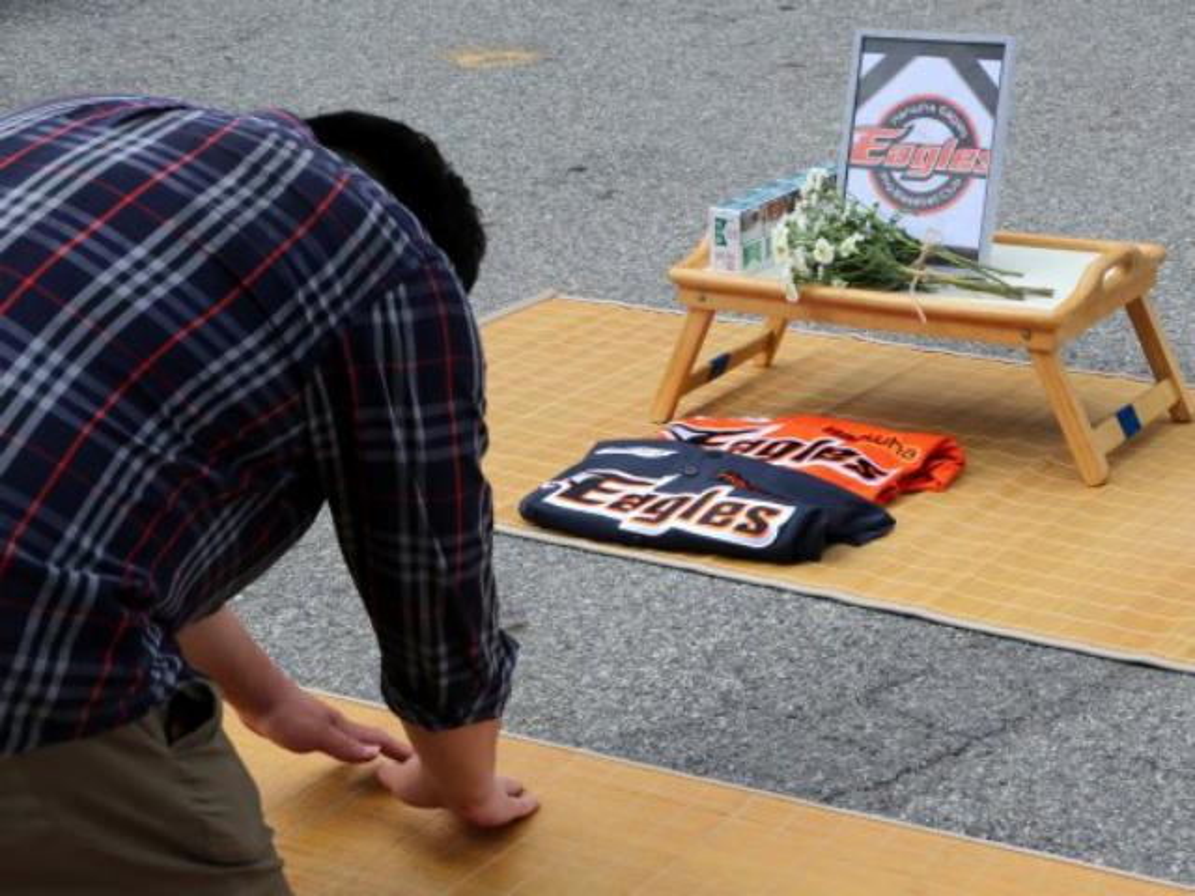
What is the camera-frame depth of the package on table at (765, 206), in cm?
390.8
